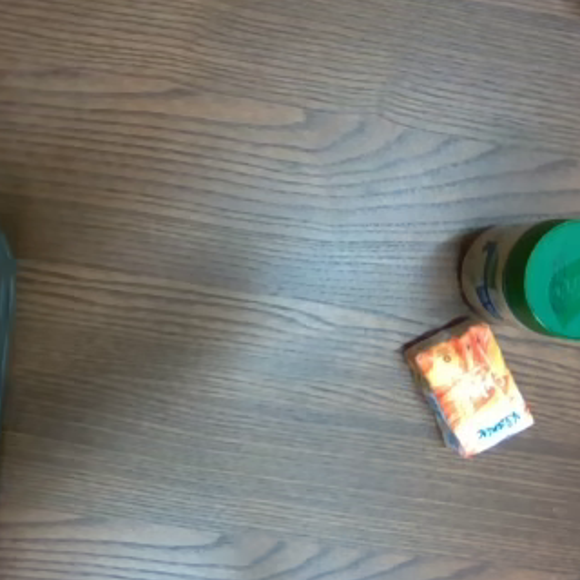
<question>Is the orange packet @ column 463, row 377 too wide for fingers limited to a 21 mm opening?
(A) No
(B) Yes</question>
<answer>(B)</answer>
<question>Imagine someone sliding the round green-lidded jar @ column 551, row 272 over to the orange packet @ column 463, row 377. Right or left, in the image?
(A) left
(B) right</question>
<answer>(A)</answer>
<question>Ignoring left and right, is the round green-lidded jar @ column 551, row 272 up or down from the orange packet @ column 463, row 377 in the picture?
(A) up
(B) down</question>
<answer>(A)</answer>
